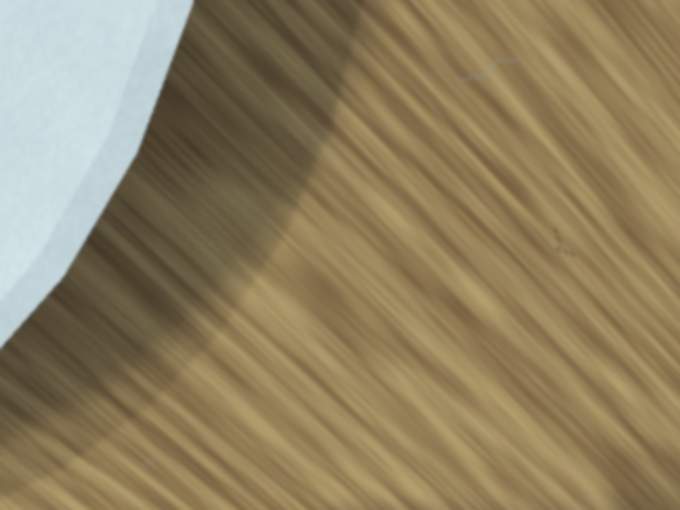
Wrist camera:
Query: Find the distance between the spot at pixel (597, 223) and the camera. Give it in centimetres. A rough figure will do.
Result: 12 cm
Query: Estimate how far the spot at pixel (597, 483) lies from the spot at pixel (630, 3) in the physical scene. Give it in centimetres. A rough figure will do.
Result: 6 cm
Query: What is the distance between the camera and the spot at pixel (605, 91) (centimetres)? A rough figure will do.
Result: 11 cm
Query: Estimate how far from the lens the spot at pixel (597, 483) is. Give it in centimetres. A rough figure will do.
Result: 12 cm
